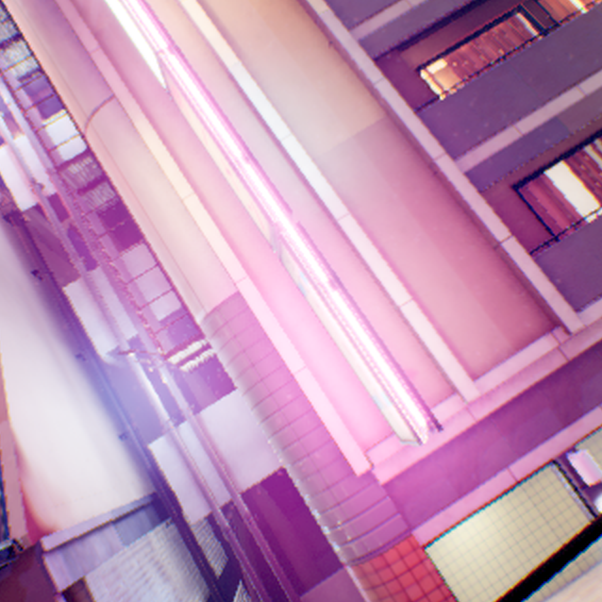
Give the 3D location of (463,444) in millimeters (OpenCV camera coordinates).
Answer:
(2452, 2186, 9776)

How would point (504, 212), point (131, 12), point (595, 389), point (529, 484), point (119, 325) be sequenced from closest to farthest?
point (131, 12)
point (595, 389)
point (504, 212)
point (119, 325)
point (529, 484)

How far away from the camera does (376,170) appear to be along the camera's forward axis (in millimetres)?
10674

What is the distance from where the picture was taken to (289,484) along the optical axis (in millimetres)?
19026

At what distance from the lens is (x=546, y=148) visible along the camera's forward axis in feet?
34.9

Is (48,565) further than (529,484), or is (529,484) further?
(529,484)

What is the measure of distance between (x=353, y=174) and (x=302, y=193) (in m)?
0.96

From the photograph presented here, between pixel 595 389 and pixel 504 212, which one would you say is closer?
pixel 595 389

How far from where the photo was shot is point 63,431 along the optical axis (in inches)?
478

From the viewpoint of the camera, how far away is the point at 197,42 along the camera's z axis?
11183mm

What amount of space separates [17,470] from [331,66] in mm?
8821

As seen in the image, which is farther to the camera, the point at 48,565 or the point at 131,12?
the point at 131,12

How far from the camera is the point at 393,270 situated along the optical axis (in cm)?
1030

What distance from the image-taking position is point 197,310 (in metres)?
10.5

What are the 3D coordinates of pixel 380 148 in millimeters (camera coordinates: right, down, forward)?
(1363, -2735, 10768)

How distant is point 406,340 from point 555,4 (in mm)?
8519

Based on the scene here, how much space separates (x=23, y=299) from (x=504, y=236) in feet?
36.9

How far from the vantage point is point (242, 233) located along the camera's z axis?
1040 centimetres

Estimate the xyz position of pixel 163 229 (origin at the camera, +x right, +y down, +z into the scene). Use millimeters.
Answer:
(-2488, -1296, 10534)

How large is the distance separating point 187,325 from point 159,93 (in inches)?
345

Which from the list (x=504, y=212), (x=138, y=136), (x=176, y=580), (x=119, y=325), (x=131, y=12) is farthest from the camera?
(x=119, y=325)

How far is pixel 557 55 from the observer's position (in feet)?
36.1

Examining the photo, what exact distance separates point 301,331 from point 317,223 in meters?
1.90
